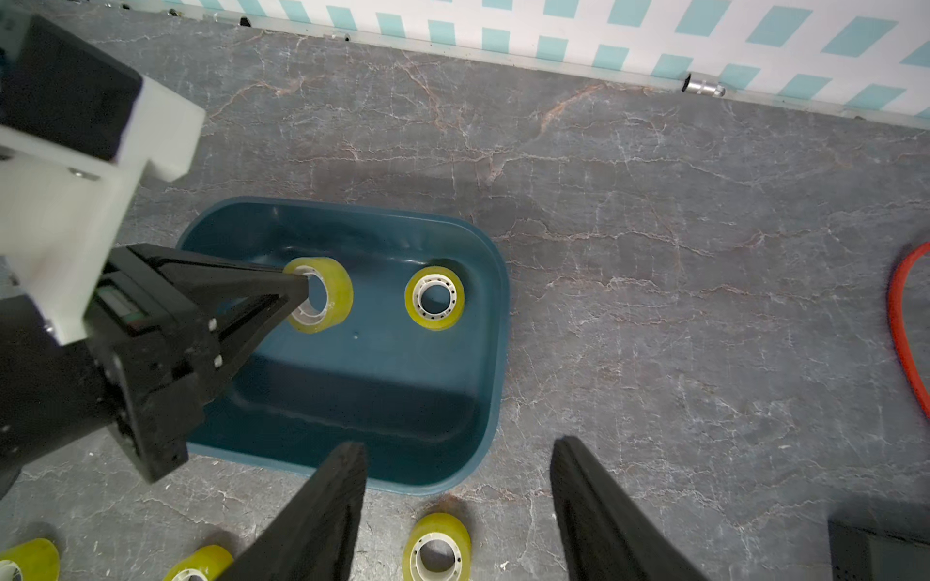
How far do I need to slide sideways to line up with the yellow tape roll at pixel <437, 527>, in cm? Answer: Left 1.6 cm.
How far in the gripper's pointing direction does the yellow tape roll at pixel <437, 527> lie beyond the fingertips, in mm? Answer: 73 mm.
